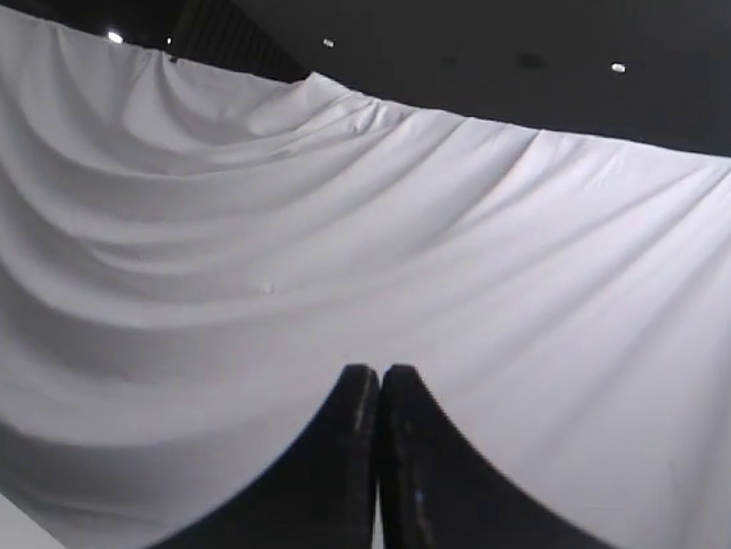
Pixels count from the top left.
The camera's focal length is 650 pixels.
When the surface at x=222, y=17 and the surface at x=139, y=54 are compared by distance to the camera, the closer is the surface at x=139, y=54.
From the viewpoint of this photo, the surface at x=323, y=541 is 0.06 m away.
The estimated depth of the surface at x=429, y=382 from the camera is 1.03 m.
